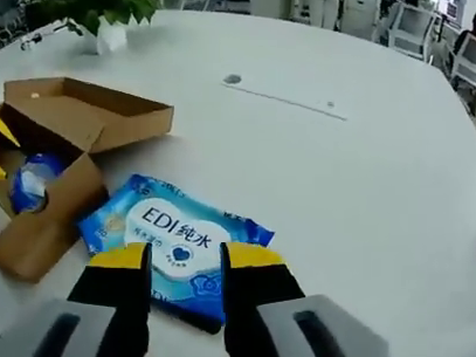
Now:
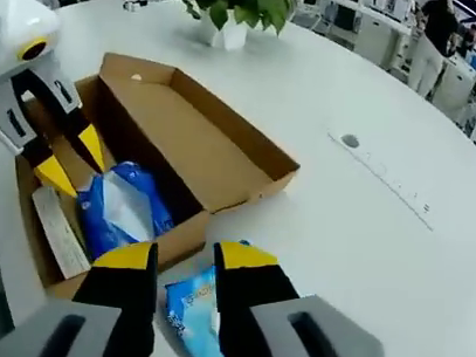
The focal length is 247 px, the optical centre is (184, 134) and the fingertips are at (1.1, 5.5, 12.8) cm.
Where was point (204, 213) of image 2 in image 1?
[85, 155]
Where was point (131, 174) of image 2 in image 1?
[40, 158]
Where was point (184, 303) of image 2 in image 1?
[99, 237]
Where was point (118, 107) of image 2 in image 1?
[22, 117]
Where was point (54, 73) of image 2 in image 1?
out of view
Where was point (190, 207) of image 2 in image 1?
[76, 156]
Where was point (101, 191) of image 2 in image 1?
[20, 179]
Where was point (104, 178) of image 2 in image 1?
[22, 170]
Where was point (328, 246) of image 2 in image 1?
[226, 162]
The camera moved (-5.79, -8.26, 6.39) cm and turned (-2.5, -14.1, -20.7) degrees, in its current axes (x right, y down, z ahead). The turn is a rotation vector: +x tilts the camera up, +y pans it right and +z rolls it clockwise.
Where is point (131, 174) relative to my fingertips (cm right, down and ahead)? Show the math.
In image 1: (40, 158)
Lens distortion: too large to triangulate
Depth by eye ≈ 26.6 cm
Right of the camera ≈ -5.9 cm
Down from the camera ≈ 4.4 cm
From the fingertips = (right, down, depth) − fingertips = (-5.9, 4.4, 26.6) − (1.1, 5.5, 12.8) = (-7.0, -1.1, 13.8) cm
Is that point where the fingertips would close? no
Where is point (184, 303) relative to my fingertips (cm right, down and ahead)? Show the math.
In image 1: (99, 237)
Lens distortion: too large to triangulate
Depth by eye ≈ 18.2 cm
Right of the camera ≈ 0.0 cm
Down from the camera ≈ 15.0 cm
From the fingertips = (right, down, depth) − fingertips = (0.0, 15.0, 18.2) − (1.1, 5.5, 12.8) = (-1.1, 9.5, 5.4) cm
Is that point where the fingertips would close? no
